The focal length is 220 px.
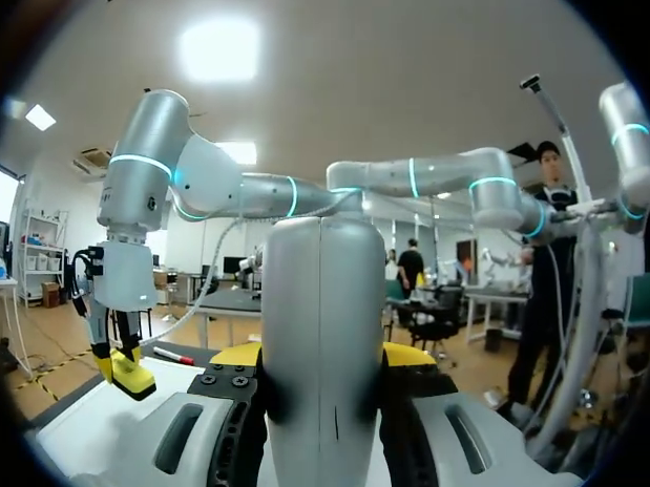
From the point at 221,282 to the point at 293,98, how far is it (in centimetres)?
357.4

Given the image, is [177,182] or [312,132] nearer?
[177,182]

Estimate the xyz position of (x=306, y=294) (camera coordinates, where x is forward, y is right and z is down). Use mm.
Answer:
(73, -6, 17)

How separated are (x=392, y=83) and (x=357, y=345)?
2242mm

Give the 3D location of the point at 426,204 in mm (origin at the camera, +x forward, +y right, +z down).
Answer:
(4329, 2156, -846)

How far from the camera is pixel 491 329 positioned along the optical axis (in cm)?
222.2

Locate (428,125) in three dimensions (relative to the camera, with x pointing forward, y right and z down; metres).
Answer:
(2.125, 1.203, -1.386)

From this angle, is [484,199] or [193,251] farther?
[193,251]

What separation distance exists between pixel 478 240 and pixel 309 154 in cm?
387.7

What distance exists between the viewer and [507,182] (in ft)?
1.153

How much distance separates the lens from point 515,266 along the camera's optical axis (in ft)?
8.478

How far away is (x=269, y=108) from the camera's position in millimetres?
2033

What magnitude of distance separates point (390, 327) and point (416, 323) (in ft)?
1.386

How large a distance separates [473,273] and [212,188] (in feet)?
16.679

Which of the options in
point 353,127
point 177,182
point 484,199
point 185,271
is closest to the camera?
point 177,182

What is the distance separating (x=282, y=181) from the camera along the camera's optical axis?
1.485ft

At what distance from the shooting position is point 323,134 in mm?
2563

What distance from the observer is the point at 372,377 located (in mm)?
74

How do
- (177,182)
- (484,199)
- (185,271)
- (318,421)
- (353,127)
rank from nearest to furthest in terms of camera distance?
(318,421)
(177,182)
(484,199)
(353,127)
(185,271)

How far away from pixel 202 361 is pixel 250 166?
3442mm

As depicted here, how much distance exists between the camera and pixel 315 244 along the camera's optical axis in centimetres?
7.4

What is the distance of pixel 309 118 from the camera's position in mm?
2230

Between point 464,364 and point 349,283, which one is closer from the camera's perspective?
point 349,283
